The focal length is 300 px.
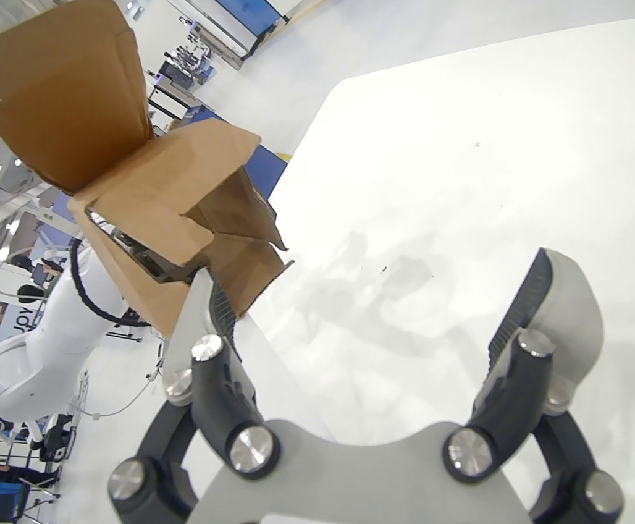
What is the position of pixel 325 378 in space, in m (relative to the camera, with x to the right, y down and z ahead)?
(0.014, 0.159, 0.407)

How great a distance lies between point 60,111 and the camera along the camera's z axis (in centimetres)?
14.0

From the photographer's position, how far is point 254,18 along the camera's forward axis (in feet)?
15.231

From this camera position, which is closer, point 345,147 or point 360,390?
point 360,390

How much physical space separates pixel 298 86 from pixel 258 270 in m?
3.342

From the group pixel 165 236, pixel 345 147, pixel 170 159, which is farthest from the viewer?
pixel 345 147

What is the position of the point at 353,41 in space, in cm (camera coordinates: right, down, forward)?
(32.1, -196.2, 253.9)

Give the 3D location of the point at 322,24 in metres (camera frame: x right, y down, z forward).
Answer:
(0.056, -2.758, 3.334)

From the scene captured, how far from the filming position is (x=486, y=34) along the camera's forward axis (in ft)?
4.602

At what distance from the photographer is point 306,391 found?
424mm

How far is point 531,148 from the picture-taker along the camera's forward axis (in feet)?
1.018

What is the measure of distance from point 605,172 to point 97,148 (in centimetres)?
40.2

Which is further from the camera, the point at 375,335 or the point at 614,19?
the point at 614,19

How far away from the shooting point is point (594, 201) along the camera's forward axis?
0.244m

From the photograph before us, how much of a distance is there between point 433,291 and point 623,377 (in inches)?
7.01

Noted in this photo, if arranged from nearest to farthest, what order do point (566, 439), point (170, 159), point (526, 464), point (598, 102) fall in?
point (566, 439) < point (170, 159) < point (526, 464) < point (598, 102)

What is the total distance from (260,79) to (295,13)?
4.339 feet

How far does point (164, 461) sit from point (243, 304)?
0.354 ft

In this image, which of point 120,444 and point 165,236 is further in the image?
point 120,444

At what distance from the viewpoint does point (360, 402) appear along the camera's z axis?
35.3 cm

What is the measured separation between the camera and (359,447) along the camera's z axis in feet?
0.194

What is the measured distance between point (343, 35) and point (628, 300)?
11.083 ft

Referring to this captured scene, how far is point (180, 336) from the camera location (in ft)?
0.323
